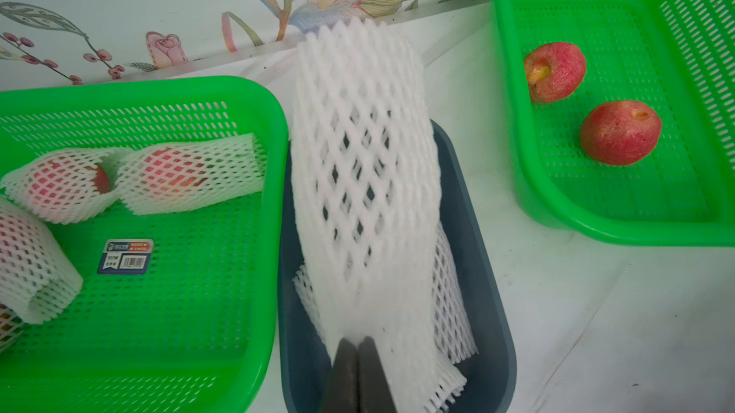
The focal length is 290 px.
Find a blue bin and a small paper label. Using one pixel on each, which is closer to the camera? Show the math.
Blue bin: pixel (488, 369), depth ≈ 21.4 cm
Small paper label: pixel (126, 258), depth ≈ 30.4 cm
Depths: 21.4 < 30.4
Closer: blue bin
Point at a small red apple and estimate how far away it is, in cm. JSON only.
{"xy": [622, 126], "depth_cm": 26.3}
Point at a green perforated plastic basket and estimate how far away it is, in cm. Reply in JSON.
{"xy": [135, 376], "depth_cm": 25.3}
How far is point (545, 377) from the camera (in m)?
0.249
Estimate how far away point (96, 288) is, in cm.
29.6
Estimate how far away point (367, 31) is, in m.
0.112
